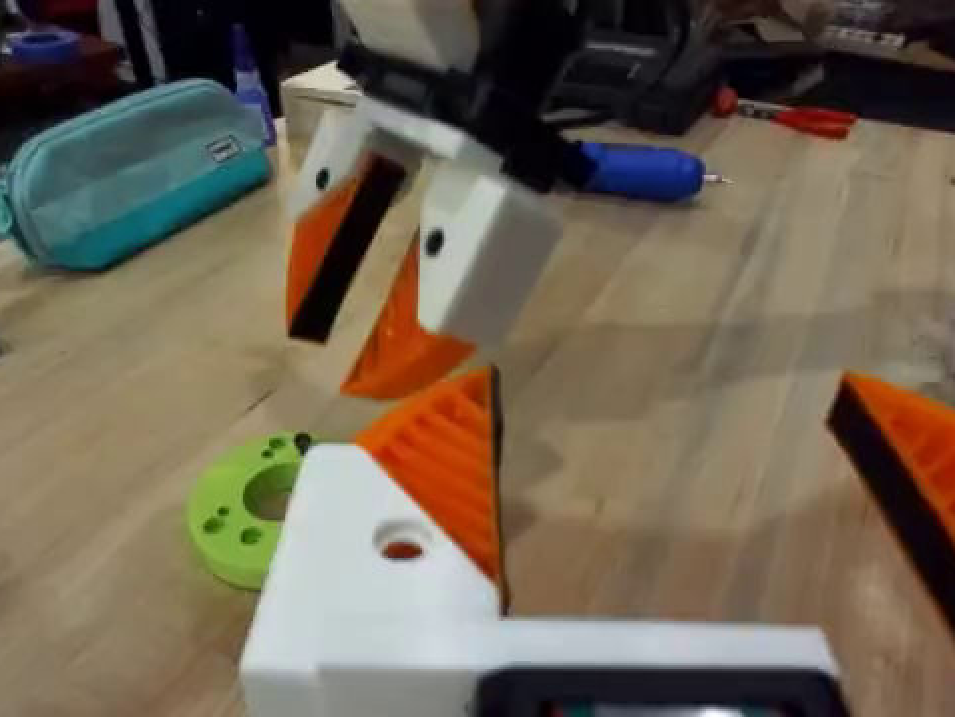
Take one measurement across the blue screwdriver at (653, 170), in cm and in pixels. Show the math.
True size ≈ 4.5 cm
Opposite edges: (651, 199), (655, 147)
Apparent size = √((655 - 651)² + (199 - 147)²) = 52 px
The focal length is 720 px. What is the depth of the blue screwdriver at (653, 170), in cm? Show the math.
Depth = focal length · true size / apparent size = 720 · 4.5 / 52 = 62.3 cm
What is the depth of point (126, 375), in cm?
45.7
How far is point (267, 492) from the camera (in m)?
0.372
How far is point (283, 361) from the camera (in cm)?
47.0
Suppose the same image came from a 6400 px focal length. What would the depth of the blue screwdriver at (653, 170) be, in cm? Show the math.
Depth = focal length · true size / apparent size = 6400 · 4.5 / 52 = 553.8 cm
